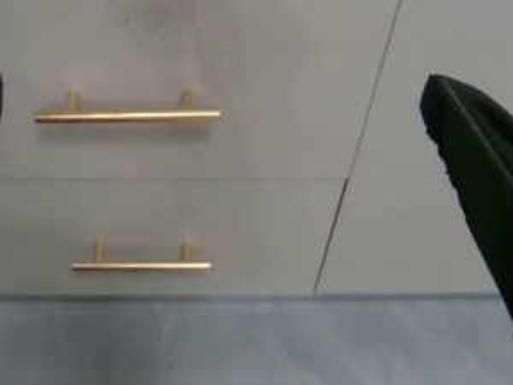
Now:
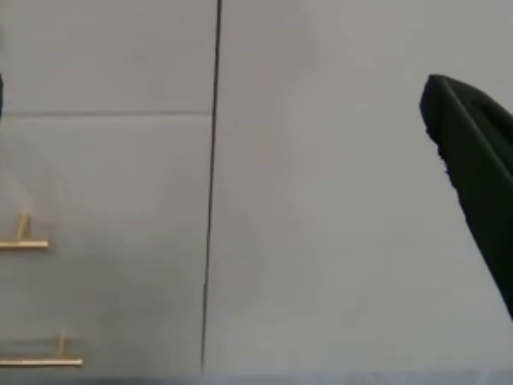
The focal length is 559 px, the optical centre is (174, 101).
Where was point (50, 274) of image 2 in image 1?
[194, 160]
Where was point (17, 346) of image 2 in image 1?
[136, 251]
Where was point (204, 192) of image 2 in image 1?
[371, 61]
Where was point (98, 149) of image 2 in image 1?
[283, 5]
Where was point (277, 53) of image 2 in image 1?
out of view
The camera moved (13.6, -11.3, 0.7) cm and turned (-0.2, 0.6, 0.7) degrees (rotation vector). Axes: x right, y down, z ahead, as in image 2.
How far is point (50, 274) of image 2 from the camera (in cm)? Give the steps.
In image 1: (194, 160)
Lens distortion: small
With the camera's turn undone = (194, 160) rotated by (0.2, -0.6, -0.7) degrees = (189, 158)
Parallax in x = 189 − 50 = 139 px
Pixels from centre = 189 − 174 = 15 px
Depth = (focal length × move right − pixels from centre × move ahead) / parallax = (559 × 13.6 − 15 × 0.7) / 139 = (7602.4 − 10.5) / 139 = 7591.9 / 139 = 54.6 cm
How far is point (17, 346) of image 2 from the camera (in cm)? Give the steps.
In image 1: (136, 251)
Lens distortion: small
With the camera's turn undone = (136, 251) rotated by (0.2, -0.6, -0.7) degrees = (132, 250)
Parallax in x = 132 − 17 = 115 px
Pixels from centre = 132 − 174 = -42 px
Depth = (focal length × move right − pixels from centre × move ahead) / parallax = (559 × 13.6 − (-42) × 0.7) / 115 = (7602.4 − (-29.4)) / 115 = 7631.8 / 115 = 66.4 cm
